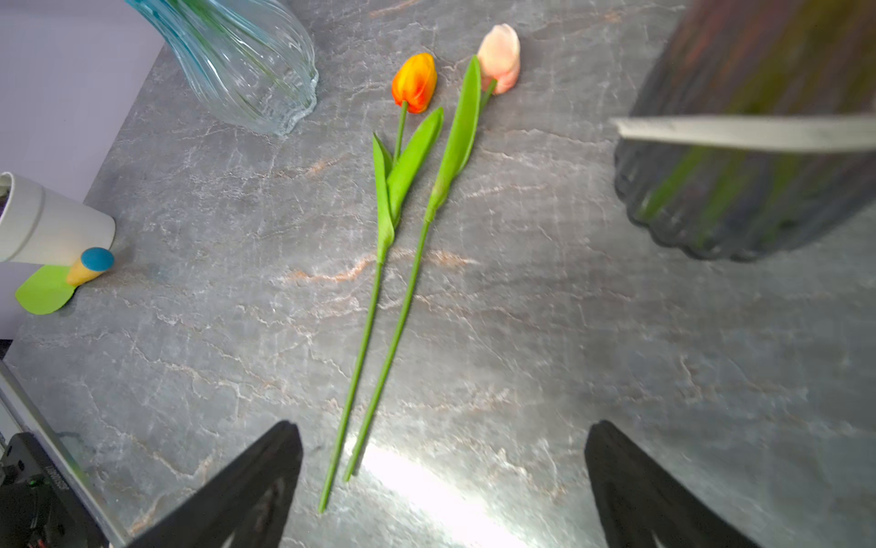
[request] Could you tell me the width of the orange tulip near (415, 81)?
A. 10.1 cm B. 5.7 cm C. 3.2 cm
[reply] C. 3.2 cm
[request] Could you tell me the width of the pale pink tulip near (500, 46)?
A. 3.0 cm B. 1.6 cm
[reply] A. 3.0 cm
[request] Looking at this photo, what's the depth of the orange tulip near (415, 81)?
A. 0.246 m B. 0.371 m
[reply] A. 0.246 m
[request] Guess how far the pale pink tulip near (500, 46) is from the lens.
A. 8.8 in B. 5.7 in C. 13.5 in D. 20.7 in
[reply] A. 8.8 in
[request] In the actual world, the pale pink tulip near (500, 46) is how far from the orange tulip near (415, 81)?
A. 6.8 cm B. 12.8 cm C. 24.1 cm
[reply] A. 6.8 cm
